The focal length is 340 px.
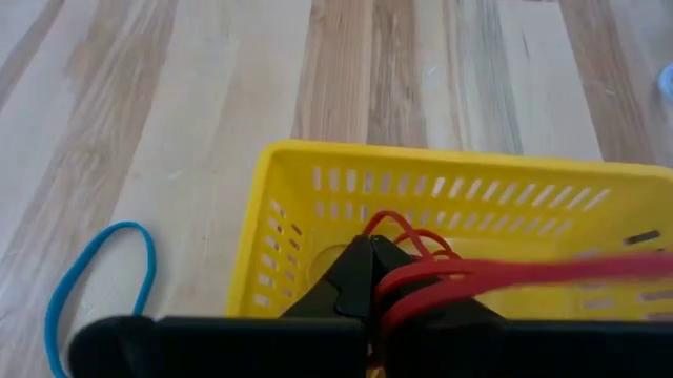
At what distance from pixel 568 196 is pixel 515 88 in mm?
99

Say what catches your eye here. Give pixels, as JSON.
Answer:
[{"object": "blue band", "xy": [66, 279]}, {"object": "rubber bands", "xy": [391, 275]}]

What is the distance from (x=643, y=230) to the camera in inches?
5.07

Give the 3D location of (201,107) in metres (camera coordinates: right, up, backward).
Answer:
(-0.082, 0.050, -0.206)

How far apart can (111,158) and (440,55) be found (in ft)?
0.683

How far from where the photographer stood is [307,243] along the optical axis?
16.1 centimetres

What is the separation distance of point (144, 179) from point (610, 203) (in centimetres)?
22.0

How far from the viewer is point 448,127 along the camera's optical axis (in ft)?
0.650

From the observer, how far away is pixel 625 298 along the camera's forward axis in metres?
0.133

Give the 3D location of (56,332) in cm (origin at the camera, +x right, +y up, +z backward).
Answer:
(-12.6, -6.4, -15.3)

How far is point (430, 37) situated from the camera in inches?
8.98

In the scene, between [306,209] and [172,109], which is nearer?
[306,209]

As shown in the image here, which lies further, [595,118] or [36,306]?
[595,118]

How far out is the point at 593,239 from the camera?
0.484 feet

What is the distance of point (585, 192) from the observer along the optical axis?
13.4 centimetres

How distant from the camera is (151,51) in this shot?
0.737 feet

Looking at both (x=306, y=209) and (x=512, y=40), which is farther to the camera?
(x=512, y=40)

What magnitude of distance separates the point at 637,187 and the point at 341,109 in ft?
0.466
